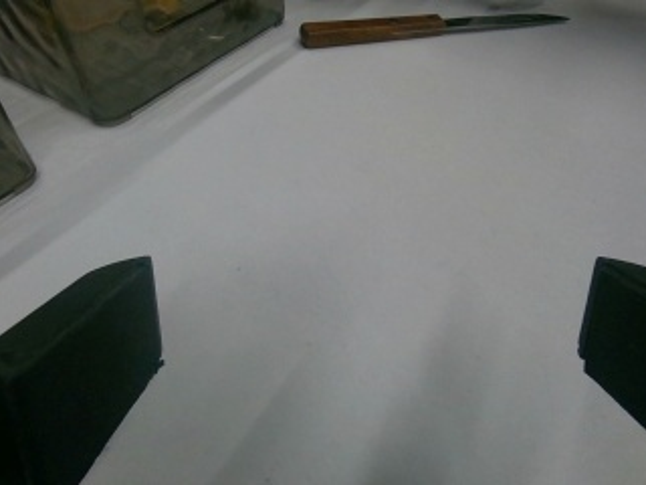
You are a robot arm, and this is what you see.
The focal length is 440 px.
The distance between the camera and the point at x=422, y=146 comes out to 0.218 m.
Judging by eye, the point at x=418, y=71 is 0.264 m from the camera.
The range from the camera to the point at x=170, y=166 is 0.196 m.
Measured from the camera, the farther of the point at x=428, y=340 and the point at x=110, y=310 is the point at x=428, y=340.
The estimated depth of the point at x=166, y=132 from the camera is 0.211 m.
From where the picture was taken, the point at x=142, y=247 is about 0.167 m away.
